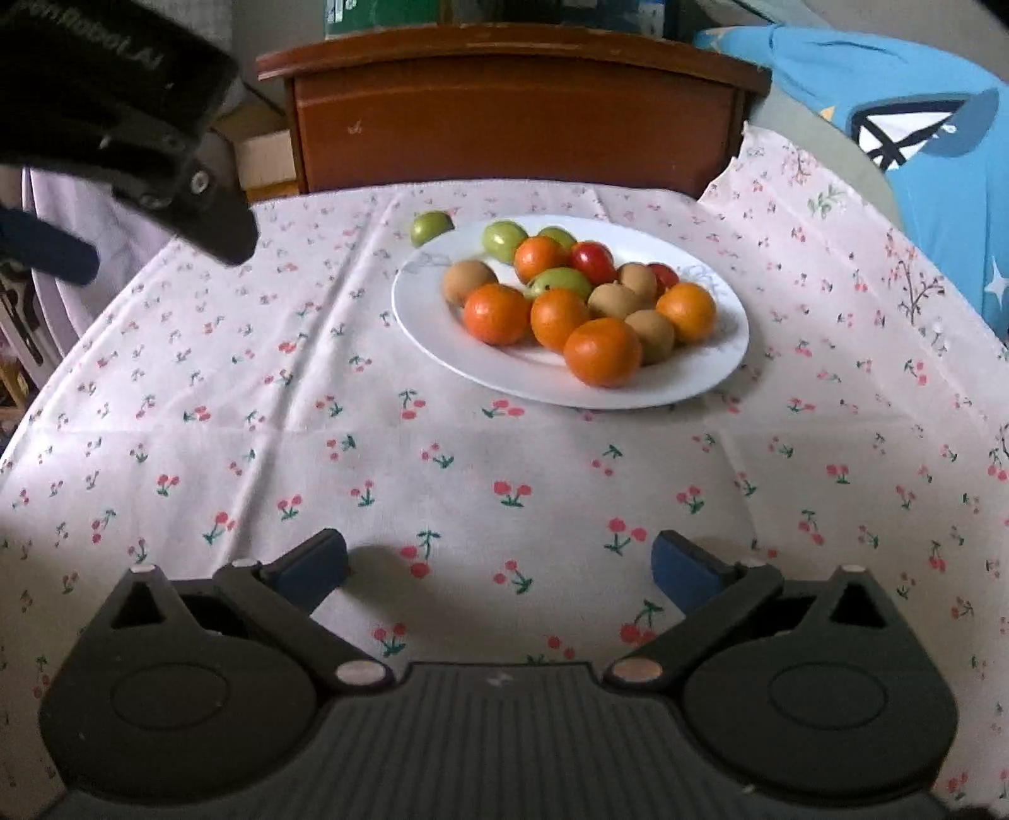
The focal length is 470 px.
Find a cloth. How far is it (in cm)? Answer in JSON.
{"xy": [250, 408], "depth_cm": 20.5}
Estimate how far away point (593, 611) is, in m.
0.137
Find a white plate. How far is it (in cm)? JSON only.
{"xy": [530, 371], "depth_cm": 20.8}
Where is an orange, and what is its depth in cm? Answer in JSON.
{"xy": [604, 348], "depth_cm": 18.2}
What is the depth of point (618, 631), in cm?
13.2
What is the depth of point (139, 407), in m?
0.203
